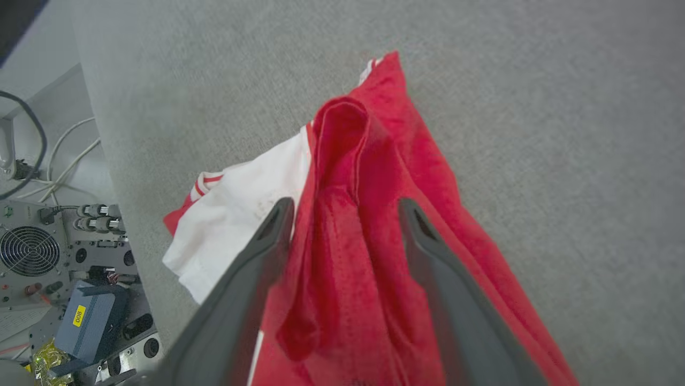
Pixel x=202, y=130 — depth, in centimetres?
19.6 centimetres
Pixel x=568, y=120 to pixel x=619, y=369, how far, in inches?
5.2 inches
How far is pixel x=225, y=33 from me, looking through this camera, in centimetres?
21.6 centimetres
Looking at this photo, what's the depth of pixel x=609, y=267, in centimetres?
12.5 centimetres
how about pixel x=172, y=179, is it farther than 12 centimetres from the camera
Yes
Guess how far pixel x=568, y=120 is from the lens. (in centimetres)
15.0 centimetres
